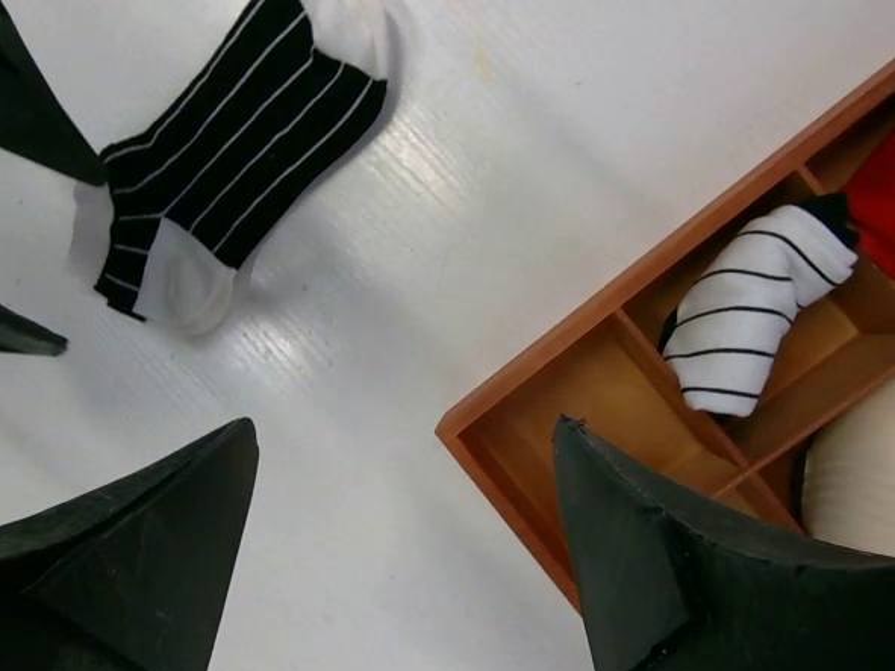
Prompt: To come at the smooth beige roll from its side facing away from the gripper, should you approach it from its right or left, in the camera's view? Answer in JSON.
Response: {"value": "right"}

Prompt: Is nudging the smooth beige roll to the left in the camera frame the way to close the gap between it and the gripper? Answer in JSON.
Response: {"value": "yes"}

Prompt: Suppose a haze effect is added that grows stronger toward the bottom of the picture; which of the smooth beige roll or the black-and-white striped fabric sock at [785, 261] looks hazier? Answer in JSON.
Response: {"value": "the smooth beige roll"}

Prompt: In image coordinates where y increases downward, which object has the smaller y value: the black-and-white striped fabric sock at [785, 261] or the smooth beige roll? Answer in JSON.
Response: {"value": "the black-and-white striped fabric sock"}

